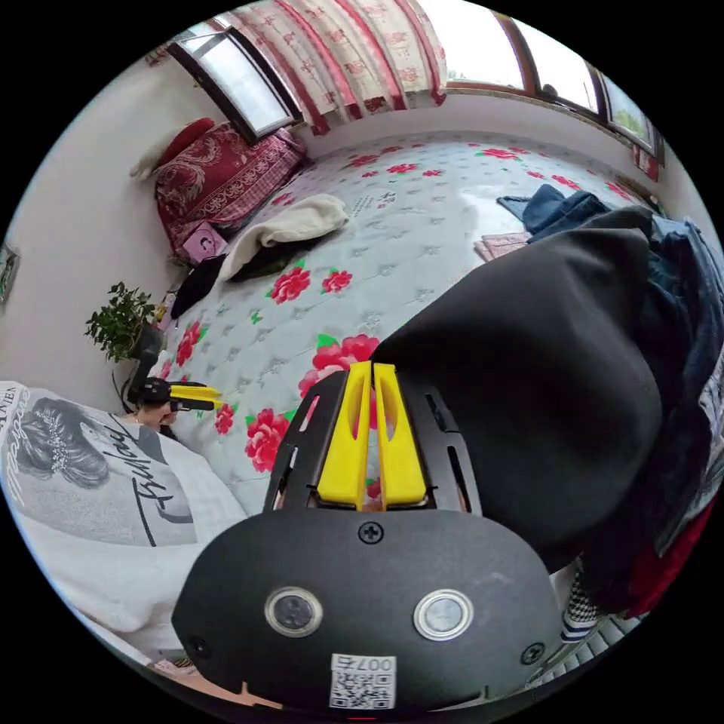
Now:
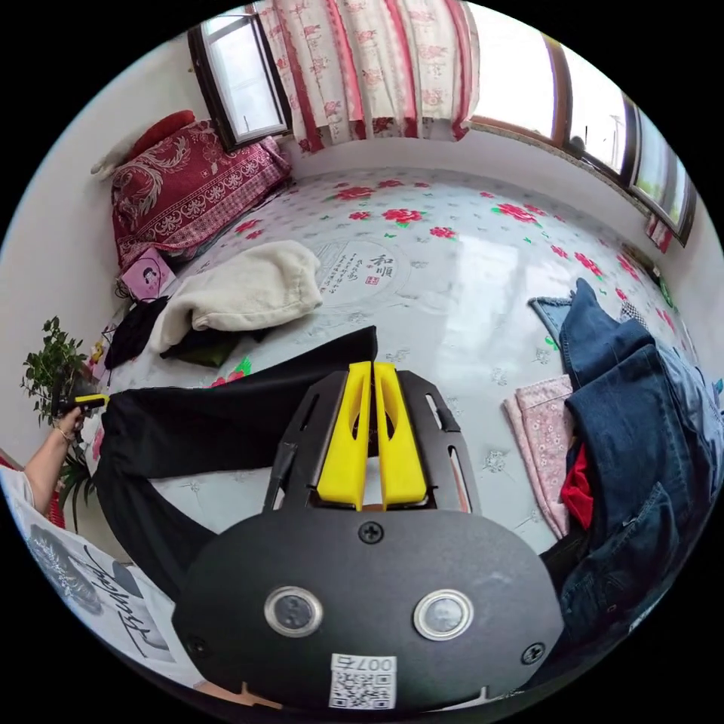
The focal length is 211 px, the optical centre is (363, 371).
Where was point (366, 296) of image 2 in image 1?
[378, 214]
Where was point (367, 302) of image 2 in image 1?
[378, 216]
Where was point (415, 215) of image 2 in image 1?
[411, 166]
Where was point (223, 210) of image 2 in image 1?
[258, 190]
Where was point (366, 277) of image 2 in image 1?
[377, 205]
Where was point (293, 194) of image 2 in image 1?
[313, 170]
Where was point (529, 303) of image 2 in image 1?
[497, 201]
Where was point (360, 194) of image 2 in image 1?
[368, 161]
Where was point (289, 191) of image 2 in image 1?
[309, 169]
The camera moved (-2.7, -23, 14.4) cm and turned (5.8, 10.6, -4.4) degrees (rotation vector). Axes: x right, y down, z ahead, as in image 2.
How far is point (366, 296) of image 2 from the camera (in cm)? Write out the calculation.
In image 1: (378, 214)
Lens distortion: too large to triangulate
Depth by eye ~ 36.8 cm
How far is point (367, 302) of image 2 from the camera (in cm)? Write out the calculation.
In image 1: (378, 216)
Lens distortion: too large to triangulate
Depth by eye ~ 36.2 cm
